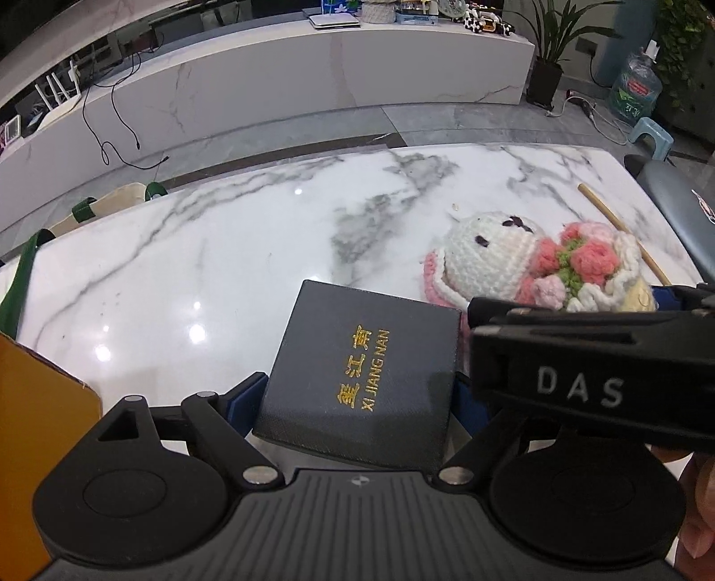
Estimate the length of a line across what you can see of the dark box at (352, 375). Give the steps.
Physical size ~ 6.7 cm
Edges: (276, 360), (451, 395)
Apparent size = sqrt((451 - 276)**2 + (395 - 360)**2) = 178 px
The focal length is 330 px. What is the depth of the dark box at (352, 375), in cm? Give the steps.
Depth = focal length * physical size / apparent size = 330 * 6.7 / 178 = 12.4 cm
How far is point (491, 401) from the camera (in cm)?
8.6
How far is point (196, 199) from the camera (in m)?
0.23
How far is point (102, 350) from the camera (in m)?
0.17
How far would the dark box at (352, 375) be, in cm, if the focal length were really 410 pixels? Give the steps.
Depth = focal length * physical size / apparent size = 410 * 6.7 / 178 = 15.4 cm
